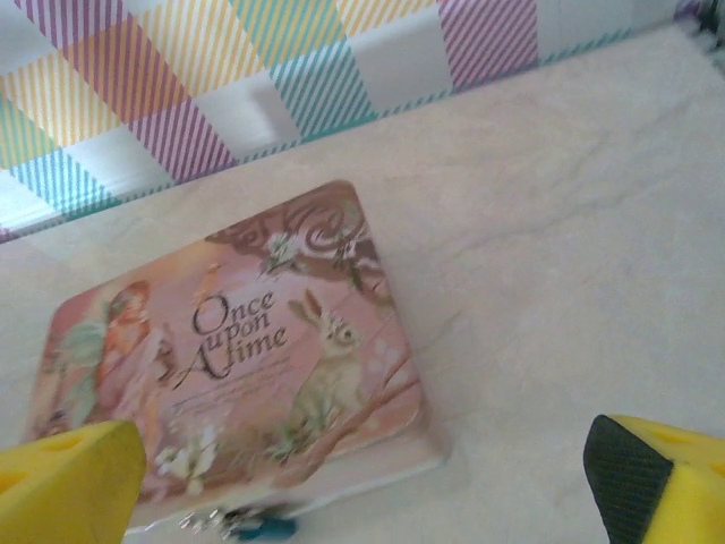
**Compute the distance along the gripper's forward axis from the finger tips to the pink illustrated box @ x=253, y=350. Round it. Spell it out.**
Fourteen centimetres

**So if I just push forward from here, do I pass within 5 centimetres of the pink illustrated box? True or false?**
False

